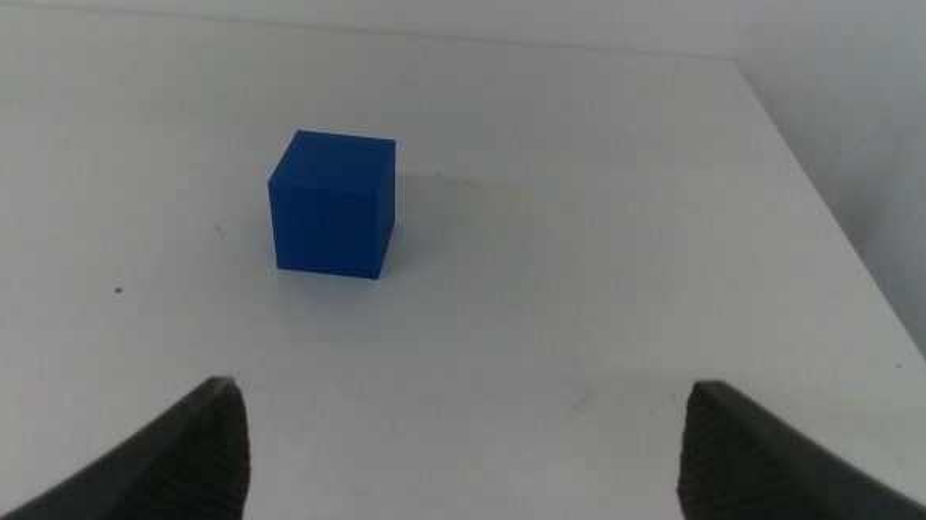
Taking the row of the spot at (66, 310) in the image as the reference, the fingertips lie below it.
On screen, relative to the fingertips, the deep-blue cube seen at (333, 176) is higher.
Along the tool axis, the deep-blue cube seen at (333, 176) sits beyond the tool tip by 9.2 inches.
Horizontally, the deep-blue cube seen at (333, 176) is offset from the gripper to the left.
